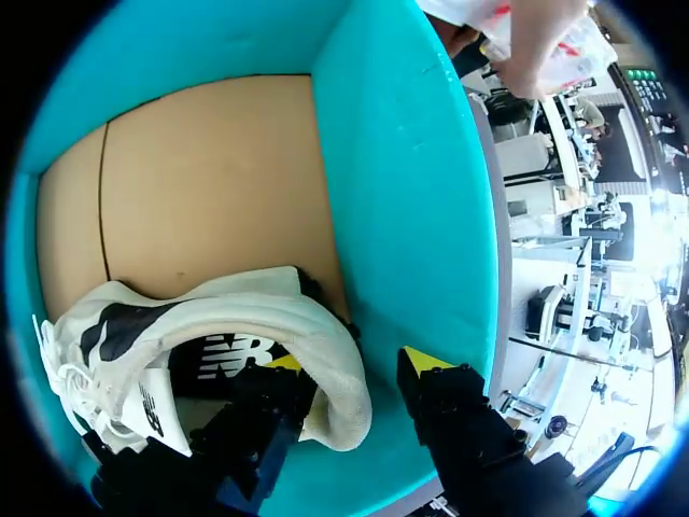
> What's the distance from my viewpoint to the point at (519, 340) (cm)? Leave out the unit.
106.2
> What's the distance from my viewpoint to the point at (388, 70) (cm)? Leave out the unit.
8.1
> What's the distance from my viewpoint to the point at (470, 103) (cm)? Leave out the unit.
27.5
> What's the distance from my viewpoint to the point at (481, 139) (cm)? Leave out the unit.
28.5
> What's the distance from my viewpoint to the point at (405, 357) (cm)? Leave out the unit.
10.4
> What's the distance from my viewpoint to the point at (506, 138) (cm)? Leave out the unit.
162.2
